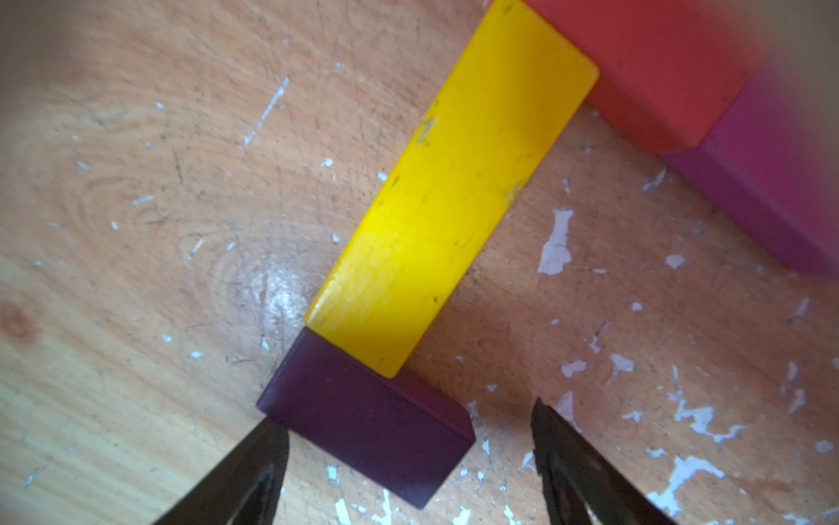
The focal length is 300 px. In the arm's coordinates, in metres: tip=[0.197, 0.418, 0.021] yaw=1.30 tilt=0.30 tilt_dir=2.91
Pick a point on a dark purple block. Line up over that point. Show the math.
Dark purple block: at (363, 432)
Where the gripper would land: (412, 425)
Gap right in the image ~ -0.014 m
Gap up in the image ~ 0.003 m
Image right, in the arm's axes = (cos(yaw), sin(yaw)) = (cos(1.30), sin(1.30)) = (0.267, 0.964)
Image up, in the arm's axes = (-sin(yaw), cos(yaw)) = (-0.964, 0.267)
Move = gap right * image right + gap up * image up = -0.014 * (0.267, 0.964) + 0.003 * (-0.964, 0.267) = (-0.007, -0.013) m
Target = tip + move = (0.197, 0.418) + (-0.007, -0.013) = (0.190, 0.405) m
Length of the move = sqrt((-0.007)**2 + (-0.013)**2) = 0.015 m
Lined up already (within 0.02 m)? 0.015 < 0.02, so yes
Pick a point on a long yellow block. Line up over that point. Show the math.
Long yellow block: at (448, 200)
Where the gripper would land: (412, 425)
Gap right in the image ~ 0.009 m
Gap up in the image ~ 0.067 m
Image right, in the arm's axes = (cos(yaw), sin(yaw)) = (cos(1.30), sin(1.30)) = (0.267, 0.964)
Image up, in the arm's axes = (-sin(yaw), cos(yaw)) = (-0.964, 0.267)
Move = gap right * image right + gap up * image up = 0.009 * (0.267, 0.964) + 0.067 * (-0.964, 0.267) = (-0.062, 0.027) m
Target = tip + move = (0.197, 0.418) + (-0.062, 0.027) = (0.135, 0.445) m
Length of the move = sqrt((-0.062)**2 + 0.027**2) = 0.068 m
Lined up already (within 0.02 m)? 0.068 >= 0.02, so no
